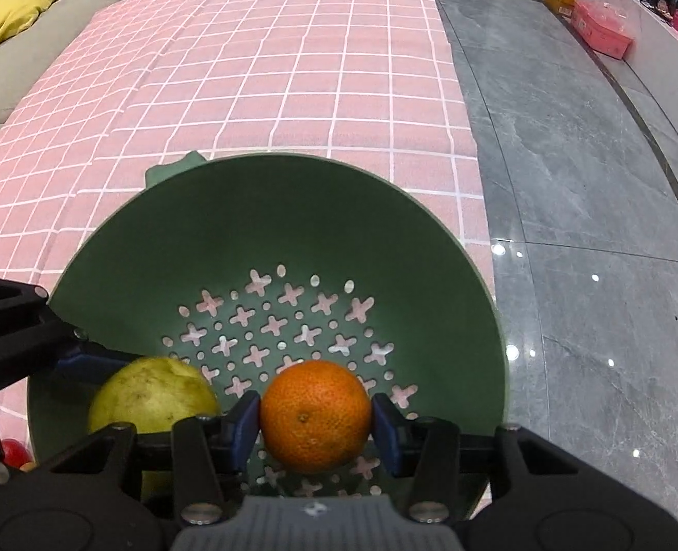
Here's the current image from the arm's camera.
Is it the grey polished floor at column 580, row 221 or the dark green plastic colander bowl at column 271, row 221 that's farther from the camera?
grey polished floor
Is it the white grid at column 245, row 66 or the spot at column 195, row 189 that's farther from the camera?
white grid at column 245, row 66
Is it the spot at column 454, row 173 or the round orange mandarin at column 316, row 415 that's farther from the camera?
spot at column 454, row 173
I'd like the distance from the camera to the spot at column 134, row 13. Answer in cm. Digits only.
50.9
